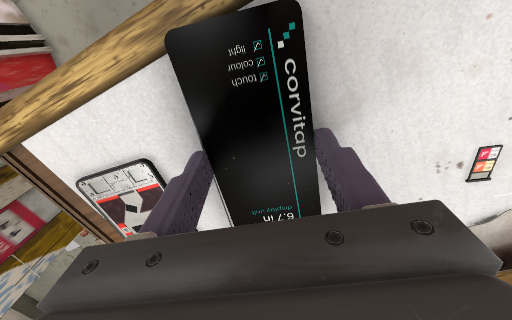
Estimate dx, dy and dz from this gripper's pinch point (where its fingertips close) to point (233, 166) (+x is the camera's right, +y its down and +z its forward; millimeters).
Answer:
(-19, 10, 3)

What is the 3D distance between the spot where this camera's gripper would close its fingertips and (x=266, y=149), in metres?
0.006

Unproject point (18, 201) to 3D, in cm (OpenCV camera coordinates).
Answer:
(-106.4, 18.6, 99.6)

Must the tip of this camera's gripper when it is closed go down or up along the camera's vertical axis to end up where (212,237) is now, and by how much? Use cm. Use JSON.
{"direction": "down", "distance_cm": 2.8}

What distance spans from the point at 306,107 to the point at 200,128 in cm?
6.7

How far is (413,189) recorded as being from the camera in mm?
182

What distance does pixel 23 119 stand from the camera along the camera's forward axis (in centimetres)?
16.1

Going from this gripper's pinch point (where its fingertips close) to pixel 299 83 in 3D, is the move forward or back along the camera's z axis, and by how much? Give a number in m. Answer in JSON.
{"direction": "back", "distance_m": 0.027}

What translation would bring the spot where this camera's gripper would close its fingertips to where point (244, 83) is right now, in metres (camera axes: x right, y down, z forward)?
(-0.010, -0.038, -0.026)

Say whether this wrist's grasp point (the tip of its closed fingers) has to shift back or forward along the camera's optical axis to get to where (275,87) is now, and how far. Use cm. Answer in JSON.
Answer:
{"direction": "back", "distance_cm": 2.6}

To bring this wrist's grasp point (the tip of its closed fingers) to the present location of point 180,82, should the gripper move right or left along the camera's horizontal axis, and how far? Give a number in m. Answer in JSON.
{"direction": "left", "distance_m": 0.046}

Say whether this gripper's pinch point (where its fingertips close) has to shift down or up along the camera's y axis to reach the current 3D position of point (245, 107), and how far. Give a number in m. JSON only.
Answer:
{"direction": "up", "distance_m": 0.026}

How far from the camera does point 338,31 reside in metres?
0.128

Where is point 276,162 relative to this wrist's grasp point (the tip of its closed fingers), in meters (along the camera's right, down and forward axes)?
(0.011, 0.007, 0.000)

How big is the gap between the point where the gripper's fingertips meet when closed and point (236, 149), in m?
0.017

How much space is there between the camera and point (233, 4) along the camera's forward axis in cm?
12.2

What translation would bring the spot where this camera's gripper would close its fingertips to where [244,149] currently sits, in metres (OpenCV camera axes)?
(-0.011, -0.002, -0.004)

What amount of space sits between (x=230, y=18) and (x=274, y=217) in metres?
0.138

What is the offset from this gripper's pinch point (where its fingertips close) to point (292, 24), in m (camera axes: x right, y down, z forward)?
(0.015, -0.062, -0.042)

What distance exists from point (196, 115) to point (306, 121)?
0.068 meters
